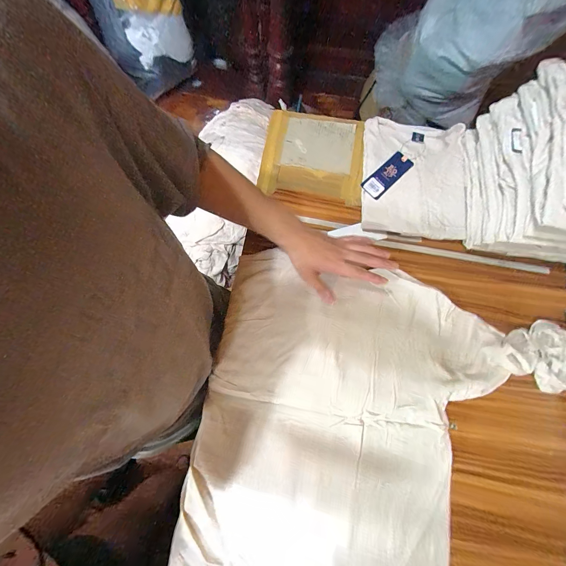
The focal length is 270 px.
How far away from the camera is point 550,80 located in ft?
1.29

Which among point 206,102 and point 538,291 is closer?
point 538,291

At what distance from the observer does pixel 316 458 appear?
0.47 meters

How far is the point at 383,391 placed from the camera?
1.621 ft

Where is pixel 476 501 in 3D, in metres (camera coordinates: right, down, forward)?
(0.326, 0.367, 0.456)

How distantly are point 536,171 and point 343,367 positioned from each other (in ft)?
1.41

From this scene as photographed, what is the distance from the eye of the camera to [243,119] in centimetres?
93.6

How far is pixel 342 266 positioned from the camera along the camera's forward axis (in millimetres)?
463

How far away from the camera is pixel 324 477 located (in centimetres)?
46.3

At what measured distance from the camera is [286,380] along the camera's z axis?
500mm

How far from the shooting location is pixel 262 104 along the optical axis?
1.01 m

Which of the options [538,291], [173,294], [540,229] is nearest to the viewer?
[173,294]

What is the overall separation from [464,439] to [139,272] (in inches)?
23.04

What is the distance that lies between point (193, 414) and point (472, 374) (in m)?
0.53

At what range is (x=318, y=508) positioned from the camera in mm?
452

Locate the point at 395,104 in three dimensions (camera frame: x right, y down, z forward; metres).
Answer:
(0.485, -0.773, 1.172)

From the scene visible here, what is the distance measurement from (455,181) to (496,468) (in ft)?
1.73

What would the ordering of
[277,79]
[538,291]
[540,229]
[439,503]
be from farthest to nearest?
[277,79]
[538,291]
[439,503]
[540,229]

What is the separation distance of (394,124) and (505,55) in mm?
681

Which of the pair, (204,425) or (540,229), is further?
(204,425)

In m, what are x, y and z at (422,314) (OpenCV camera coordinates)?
(0.264, 0.060, 0.515)

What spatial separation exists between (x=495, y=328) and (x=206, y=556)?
64.2 centimetres

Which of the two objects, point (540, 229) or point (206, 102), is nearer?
point (540, 229)
